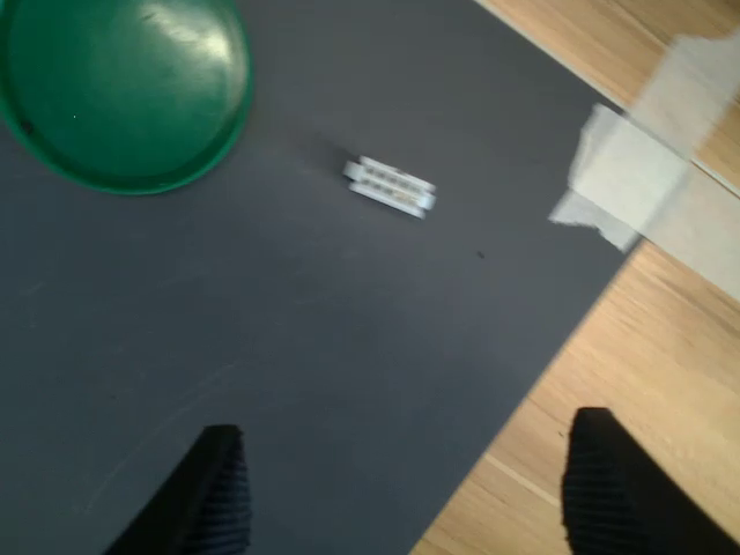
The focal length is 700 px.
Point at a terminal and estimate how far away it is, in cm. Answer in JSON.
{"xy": [390, 186], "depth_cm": 23.7}
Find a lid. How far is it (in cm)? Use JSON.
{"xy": [127, 87], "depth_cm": 23.9}
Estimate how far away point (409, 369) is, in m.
0.27
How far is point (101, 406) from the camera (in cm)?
25.9
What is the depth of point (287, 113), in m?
0.25
